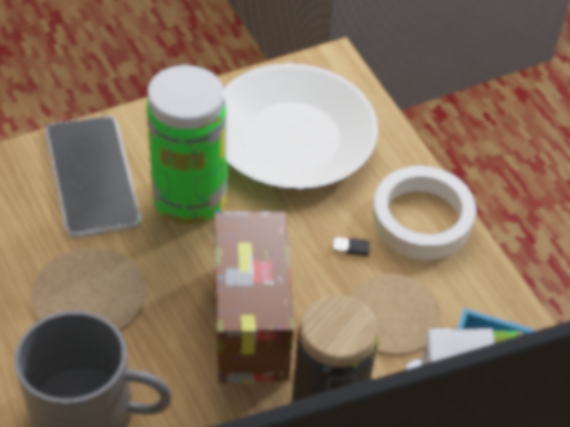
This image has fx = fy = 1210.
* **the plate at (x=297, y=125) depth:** 127 cm
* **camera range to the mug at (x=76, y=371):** 107 cm
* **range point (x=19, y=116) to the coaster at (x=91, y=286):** 130 cm
